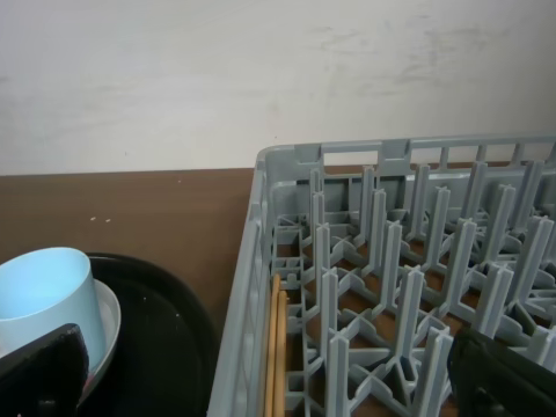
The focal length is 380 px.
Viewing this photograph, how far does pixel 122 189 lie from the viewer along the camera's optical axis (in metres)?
0.594

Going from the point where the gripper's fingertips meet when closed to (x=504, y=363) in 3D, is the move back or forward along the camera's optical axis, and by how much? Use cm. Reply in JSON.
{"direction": "back", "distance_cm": 2.0}

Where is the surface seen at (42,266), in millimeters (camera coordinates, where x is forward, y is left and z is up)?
(276, 179, -44)

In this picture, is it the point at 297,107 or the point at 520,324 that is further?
the point at 297,107

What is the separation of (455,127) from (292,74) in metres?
0.263

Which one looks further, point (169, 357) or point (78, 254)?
point (169, 357)

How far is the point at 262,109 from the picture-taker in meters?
0.589

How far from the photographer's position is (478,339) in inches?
3.33

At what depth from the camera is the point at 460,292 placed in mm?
310

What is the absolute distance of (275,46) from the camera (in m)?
0.542

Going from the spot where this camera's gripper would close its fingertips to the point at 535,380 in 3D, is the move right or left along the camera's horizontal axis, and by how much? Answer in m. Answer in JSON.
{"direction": "right", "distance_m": 0.050}

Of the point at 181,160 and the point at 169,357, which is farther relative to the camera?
the point at 181,160

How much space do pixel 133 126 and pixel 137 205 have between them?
0.156 m

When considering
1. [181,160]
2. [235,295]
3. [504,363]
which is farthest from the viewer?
[181,160]

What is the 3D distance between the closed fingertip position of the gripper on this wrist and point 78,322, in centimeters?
19.9

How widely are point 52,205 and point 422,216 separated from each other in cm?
52.3

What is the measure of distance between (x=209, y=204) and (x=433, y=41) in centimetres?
38.7

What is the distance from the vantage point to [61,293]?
0.931 ft

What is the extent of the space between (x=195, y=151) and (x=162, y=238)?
0.215m

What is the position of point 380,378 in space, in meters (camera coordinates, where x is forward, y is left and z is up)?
(0.255, -0.069, -0.114)

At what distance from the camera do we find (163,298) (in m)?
0.357

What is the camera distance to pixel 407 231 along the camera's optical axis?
1.382 ft

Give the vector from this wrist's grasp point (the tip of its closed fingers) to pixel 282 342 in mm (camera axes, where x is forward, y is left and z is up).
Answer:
(185, -7, -65)

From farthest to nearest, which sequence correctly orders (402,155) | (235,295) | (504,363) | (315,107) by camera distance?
1. (315,107)
2. (402,155)
3. (235,295)
4. (504,363)

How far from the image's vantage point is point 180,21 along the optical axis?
1.747 ft

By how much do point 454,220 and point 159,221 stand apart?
0.366m

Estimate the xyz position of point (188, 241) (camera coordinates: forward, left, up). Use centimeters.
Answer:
(45.2, 10.9, -4.0)
